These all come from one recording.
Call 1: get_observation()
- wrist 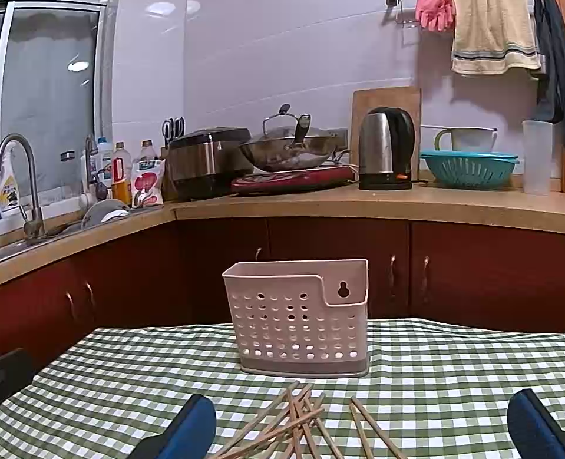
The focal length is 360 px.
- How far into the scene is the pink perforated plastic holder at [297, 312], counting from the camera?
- 0.438 m
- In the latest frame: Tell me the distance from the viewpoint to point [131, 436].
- 0.363 m
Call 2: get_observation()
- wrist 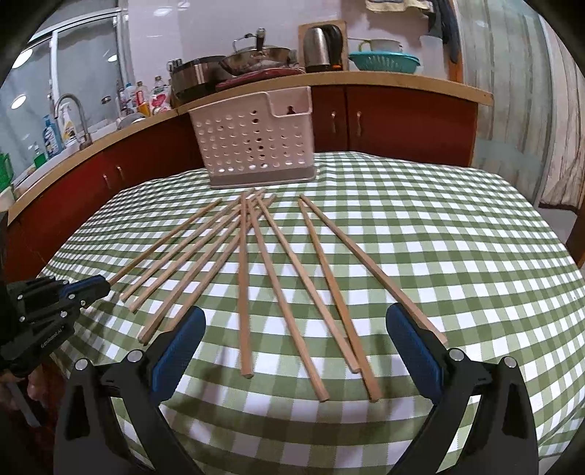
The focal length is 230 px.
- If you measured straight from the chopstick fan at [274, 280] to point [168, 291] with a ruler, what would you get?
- 0.105 m
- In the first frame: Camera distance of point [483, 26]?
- 0.907 m
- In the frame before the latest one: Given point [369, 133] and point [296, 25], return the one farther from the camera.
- point [296, 25]
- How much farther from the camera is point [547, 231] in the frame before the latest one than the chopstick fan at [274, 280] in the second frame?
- 0.371 m
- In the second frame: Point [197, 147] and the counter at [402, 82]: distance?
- 0.823 m
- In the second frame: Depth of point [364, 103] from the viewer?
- 0.488 m
